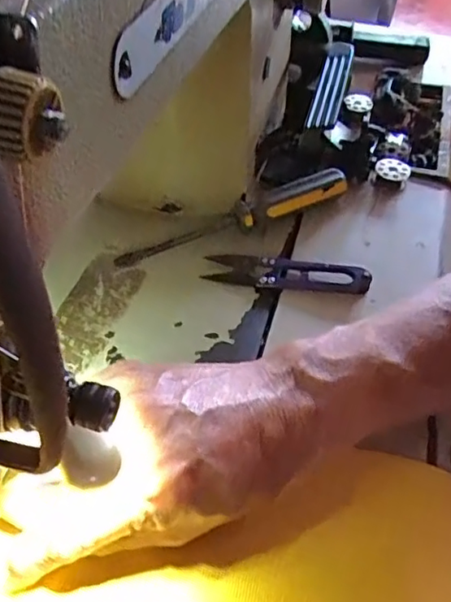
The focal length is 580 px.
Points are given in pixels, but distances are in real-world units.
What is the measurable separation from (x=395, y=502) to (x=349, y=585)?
1.82 inches

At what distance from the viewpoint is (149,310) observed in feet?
1.13

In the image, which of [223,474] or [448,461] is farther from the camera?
[448,461]

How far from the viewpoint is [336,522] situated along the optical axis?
0.27 metres

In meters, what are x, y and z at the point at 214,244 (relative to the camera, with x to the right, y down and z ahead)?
(-0.007, -0.037, 0.381)

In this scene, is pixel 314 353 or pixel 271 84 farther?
pixel 271 84

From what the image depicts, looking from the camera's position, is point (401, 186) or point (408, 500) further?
point (401, 186)

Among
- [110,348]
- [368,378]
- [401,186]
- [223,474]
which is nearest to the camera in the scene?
[223,474]

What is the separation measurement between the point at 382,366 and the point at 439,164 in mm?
259

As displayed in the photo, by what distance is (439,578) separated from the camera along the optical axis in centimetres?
26.1

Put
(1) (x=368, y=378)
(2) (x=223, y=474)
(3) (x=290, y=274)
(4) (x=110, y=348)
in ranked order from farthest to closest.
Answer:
(3) (x=290, y=274) → (4) (x=110, y=348) → (1) (x=368, y=378) → (2) (x=223, y=474)

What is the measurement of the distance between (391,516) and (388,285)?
5.55 inches

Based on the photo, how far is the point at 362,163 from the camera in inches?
17.51

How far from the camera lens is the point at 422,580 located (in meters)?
0.26

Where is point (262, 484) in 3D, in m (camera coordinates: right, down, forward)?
(0.014, 0.073, 0.233)

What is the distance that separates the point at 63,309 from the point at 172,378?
129 mm

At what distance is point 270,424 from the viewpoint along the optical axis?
23.6cm

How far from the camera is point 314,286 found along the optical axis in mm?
362

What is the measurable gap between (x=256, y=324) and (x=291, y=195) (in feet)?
0.35

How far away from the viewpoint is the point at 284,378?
255 mm

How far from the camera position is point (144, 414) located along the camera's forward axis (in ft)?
0.70

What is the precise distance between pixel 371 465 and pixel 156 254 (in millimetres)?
182

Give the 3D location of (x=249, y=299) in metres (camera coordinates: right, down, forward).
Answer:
(0.014, -0.001, 0.355)
